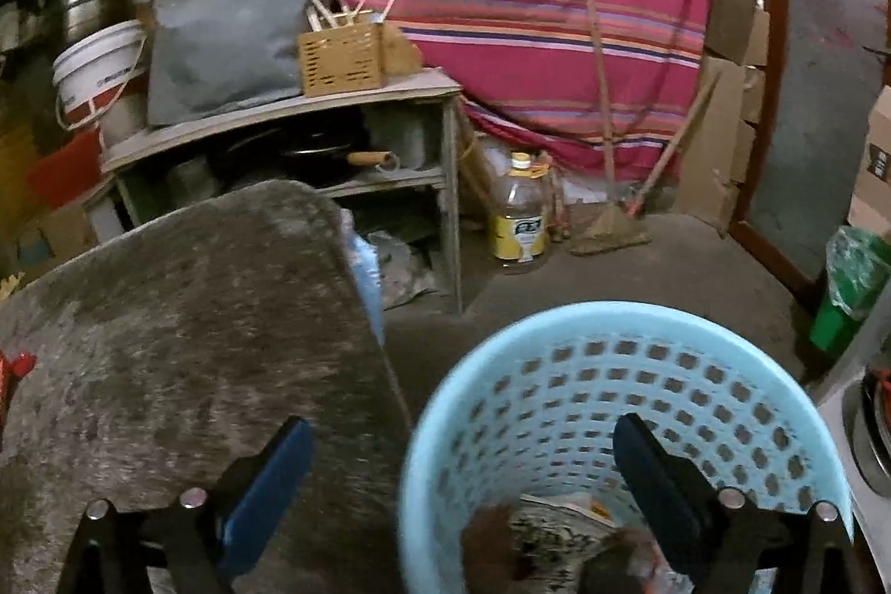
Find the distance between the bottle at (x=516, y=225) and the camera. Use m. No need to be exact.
about 1.02m
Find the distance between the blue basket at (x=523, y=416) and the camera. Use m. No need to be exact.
about 0.26m
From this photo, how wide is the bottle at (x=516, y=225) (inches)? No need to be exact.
about 5in
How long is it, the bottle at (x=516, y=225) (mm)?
about 337mm
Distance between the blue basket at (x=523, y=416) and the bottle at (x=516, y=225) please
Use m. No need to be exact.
about 0.82m
